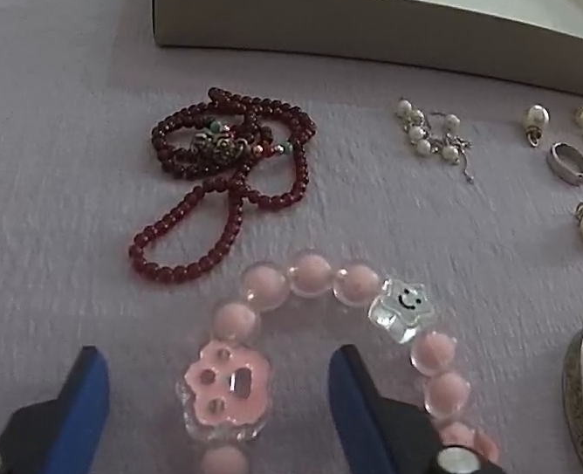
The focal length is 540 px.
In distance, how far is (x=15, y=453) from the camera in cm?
7.4

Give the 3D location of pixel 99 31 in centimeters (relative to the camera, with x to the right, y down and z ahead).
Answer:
(-8.5, -9.3, 21.9)

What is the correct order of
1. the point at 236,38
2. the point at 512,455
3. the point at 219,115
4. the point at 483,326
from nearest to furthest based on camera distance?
the point at 512,455 → the point at 483,326 → the point at 219,115 → the point at 236,38

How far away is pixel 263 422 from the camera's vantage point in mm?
120

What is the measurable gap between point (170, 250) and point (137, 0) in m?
0.16

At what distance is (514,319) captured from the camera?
15.7cm

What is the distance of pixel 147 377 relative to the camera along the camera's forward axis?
0.13 m

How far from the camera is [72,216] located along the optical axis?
0.15 metres

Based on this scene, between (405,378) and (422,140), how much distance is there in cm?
9.6

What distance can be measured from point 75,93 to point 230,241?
92mm

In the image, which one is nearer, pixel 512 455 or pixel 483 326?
pixel 512 455

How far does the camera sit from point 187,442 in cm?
11.7

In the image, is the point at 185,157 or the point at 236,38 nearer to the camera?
the point at 185,157

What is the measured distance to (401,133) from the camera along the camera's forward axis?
204 millimetres

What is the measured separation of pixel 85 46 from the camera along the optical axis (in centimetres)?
21.0

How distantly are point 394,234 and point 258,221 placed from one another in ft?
0.14

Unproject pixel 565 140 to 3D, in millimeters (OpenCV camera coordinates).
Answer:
(131, -44, 227)

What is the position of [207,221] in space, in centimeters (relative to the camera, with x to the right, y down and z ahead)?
(-2.5, -0.5, 15.9)

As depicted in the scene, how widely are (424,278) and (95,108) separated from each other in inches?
5.12

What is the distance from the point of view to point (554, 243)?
0.596 ft

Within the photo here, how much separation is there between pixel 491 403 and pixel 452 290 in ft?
0.12

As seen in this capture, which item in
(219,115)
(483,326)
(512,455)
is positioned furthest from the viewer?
(219,115)

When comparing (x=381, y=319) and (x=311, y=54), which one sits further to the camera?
(x=311, y=54)
